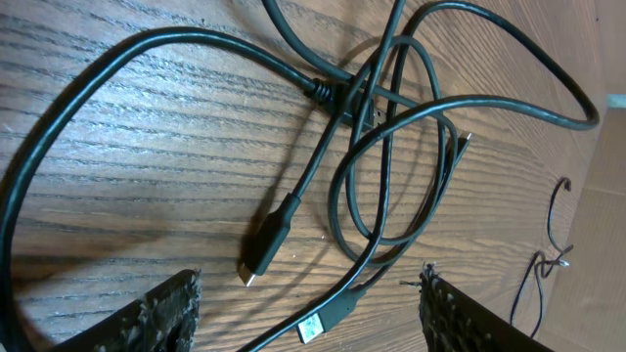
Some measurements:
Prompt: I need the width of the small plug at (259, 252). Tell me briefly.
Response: Something like 11 mm.

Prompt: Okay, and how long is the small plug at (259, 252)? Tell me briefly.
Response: Approximately 41 mm.

